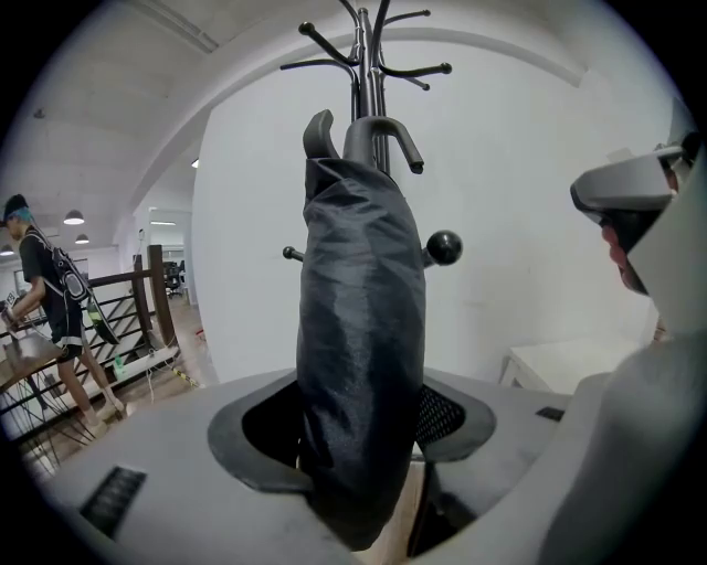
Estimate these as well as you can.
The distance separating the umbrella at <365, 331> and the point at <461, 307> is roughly 535 mm.
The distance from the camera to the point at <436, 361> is 519 mm.
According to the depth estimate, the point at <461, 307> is 476 mm from the camera.
